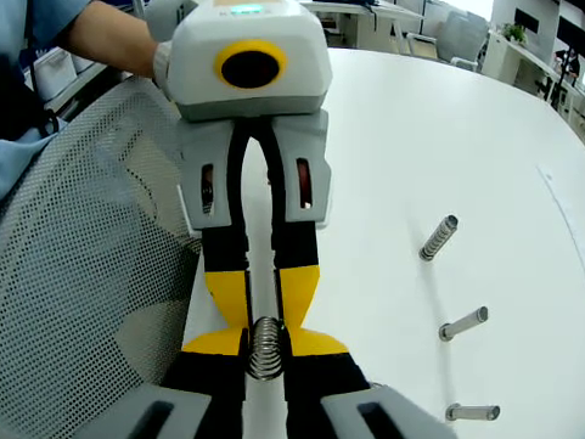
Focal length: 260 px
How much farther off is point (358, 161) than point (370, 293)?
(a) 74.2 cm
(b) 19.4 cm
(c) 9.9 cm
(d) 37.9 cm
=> c
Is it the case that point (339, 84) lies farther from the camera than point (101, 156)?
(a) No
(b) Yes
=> b
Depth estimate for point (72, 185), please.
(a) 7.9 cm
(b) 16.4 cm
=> b
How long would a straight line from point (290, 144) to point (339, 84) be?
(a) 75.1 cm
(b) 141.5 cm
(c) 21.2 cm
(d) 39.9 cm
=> d
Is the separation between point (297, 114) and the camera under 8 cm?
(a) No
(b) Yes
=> a
